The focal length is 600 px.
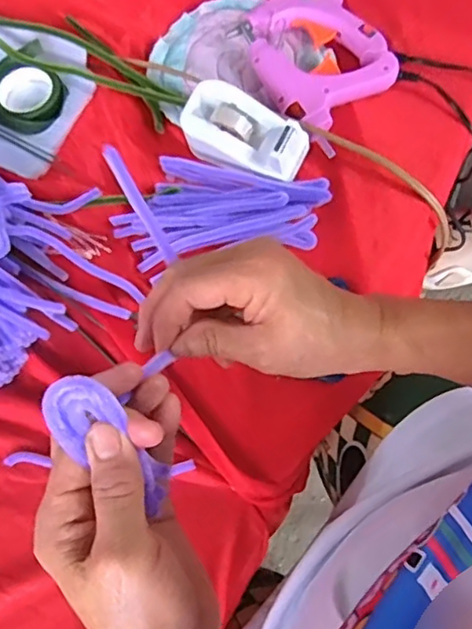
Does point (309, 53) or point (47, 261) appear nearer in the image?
point (47, 261)

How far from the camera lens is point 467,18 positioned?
0.610 m

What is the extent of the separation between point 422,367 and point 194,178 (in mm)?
282

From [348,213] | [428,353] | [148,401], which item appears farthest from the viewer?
[348,213]

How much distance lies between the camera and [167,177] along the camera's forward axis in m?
0.530

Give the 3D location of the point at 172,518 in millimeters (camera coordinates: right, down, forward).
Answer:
(-31, 100, 286)

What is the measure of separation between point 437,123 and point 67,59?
0.339 m

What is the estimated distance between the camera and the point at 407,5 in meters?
0.610

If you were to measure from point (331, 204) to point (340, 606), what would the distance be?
0.315m

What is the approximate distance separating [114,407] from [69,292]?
0.256 meters

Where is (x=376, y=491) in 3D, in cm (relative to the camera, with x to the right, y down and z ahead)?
(10.5, 13.2, 43.5)

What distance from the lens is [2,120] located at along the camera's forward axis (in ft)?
1.760

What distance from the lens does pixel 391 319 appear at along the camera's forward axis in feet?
1.032

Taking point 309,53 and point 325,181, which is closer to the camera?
point 325,181

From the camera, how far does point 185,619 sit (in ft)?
0.775

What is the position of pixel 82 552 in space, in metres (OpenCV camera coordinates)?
(-0.062, 0.095, 0.235)

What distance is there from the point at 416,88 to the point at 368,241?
0.561 feet

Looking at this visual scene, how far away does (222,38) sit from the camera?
1.933 ft

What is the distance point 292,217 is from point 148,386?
25.9 cm

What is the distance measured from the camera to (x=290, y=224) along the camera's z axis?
0.496m

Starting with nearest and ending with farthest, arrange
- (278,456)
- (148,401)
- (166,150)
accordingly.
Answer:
(148,401) → (278,456) → (166,150)

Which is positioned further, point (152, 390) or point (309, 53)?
point (309, 53)

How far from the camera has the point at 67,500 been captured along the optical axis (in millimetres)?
249
